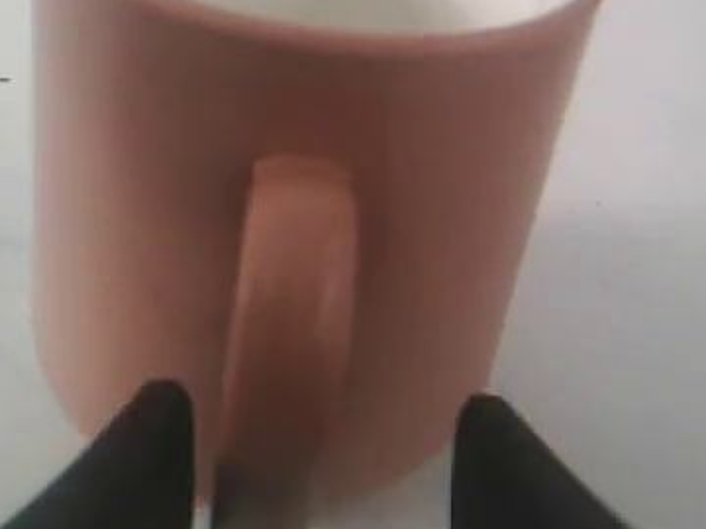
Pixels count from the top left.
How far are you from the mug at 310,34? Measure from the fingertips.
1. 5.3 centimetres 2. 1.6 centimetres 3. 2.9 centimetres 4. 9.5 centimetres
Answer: 1. 5.3 centimetres
